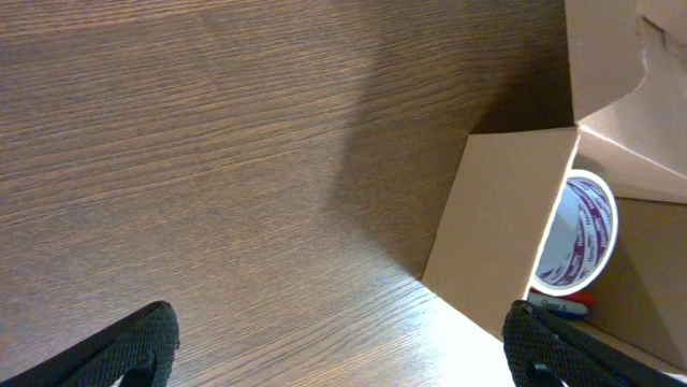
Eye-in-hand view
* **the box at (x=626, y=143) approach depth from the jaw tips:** 0.143 m.
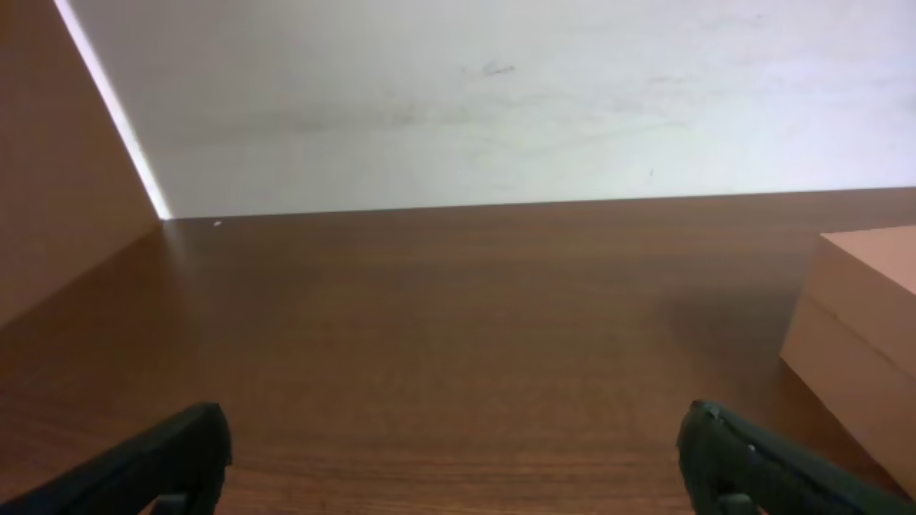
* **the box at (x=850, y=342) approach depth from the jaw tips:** 0.150 m.
